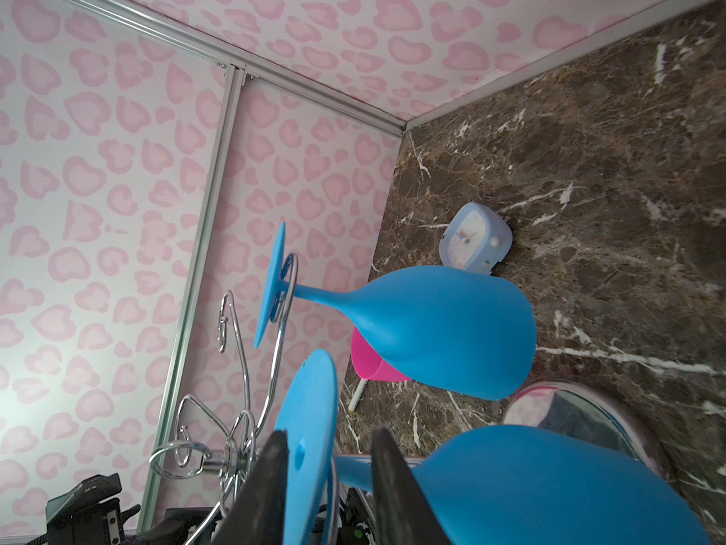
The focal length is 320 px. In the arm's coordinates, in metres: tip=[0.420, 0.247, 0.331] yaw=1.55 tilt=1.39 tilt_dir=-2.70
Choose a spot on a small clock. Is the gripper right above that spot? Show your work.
Small clock: pixel (474, 244)
Where the gripper would land: (326, 447)
Offset right in the picture ≈ -0.138 m, ignoring height (the point only appears right of the landing spot because of the viewpoint)
Offset up in the picture ≈ 0.253 m
Picture right, in the arm's axes = (cos(yaw), sin(yaw)) = (cos(1.55), sin(1.55)) = (0.021, 1.000)
Picture up, in the arm's axes = (-sin(yaw), cos(yaw)) = (-1.000, 0.021)
Move = offset right * picture right + offset up * picture up = -0.138 * (0.021, 1.000) + 0.253 * (-1.000, 0.021) = (-0.256, -0.133) m
Target = tip + move = (0.420, 0.247) + (-0.256, -0.133) = (0.164, 0.114) m
Distance to move = sqrt((-0.256)^2 + (-0.133)^2) = 0.288 m
Lined up (within 0.02 m)? 0.288 >= 0.02, so no
